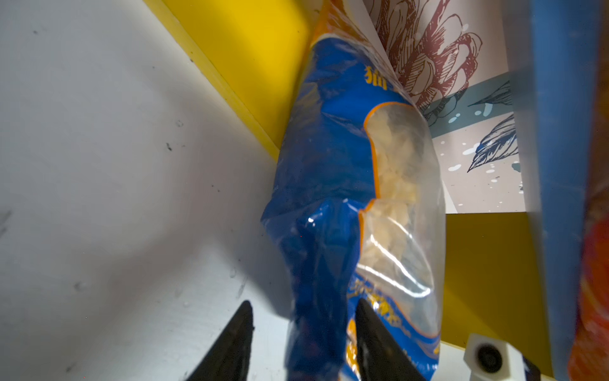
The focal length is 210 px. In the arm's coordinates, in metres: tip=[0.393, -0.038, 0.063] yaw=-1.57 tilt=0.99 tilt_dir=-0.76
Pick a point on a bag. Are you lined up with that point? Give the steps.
Bag: at (366, 140)
Going straight down, the gripper lands at: (239, 288)
Error right in the picture ≈ 0.034 m
Error up in the picture ≈ 0.078 m
Picture right, in the arm's axes = (cos(yaw), sin(yaw)) = (cos(-1.57), sin(-1.57)) = (0.001, -1.000)
Picture up, in the arm's axes = (-sin(yaw), cos(yaw)) = (1.000, 0.001)
Move = error right * picture right + error up * picture up = 0.034 * (0.001, -1.000) + 0.078 * (1.000, 0.001) = (0.078, -0.034) m
Goal = tip + move = (0.393, -0.038) + (0.078, -0.034) = (0.471, -0.072) m
Length of the move = sqrt(0.078^2 + (-0.034)^2) = 0.085 m
Lined up (within 0.02 m)? 0.085 >= 0.02, so no
